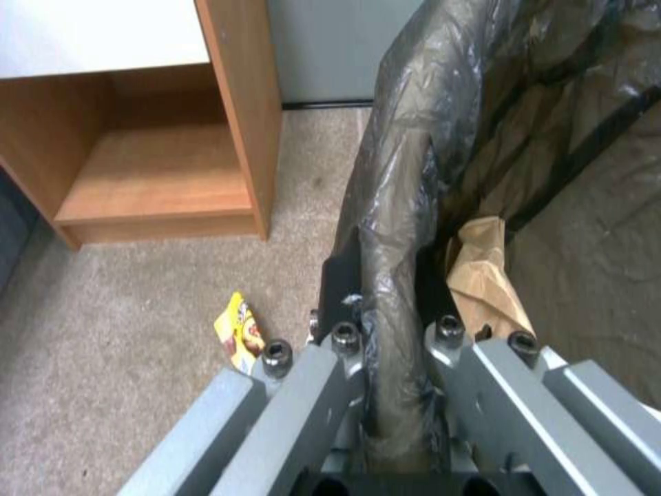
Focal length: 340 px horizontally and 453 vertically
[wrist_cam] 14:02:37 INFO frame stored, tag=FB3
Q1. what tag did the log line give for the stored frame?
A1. FB3

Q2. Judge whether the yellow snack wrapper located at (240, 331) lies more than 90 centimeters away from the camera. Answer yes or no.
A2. no

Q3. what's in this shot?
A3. A gripper holds the edge of a dark translucent plastic bag with crumpled brown paper inside, above a carpeted floor with a yellow wrapper and a wooden cabinet nearby.

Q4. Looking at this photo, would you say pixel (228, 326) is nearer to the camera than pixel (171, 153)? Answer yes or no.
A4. yes

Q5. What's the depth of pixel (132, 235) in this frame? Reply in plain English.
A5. About 65.9 centimeters from the camera.

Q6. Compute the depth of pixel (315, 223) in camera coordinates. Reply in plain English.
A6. Depth: 66.3 centimeters.

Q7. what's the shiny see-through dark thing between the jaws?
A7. It's a plastic bag, like a bin liner.

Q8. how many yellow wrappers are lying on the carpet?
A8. There is one.

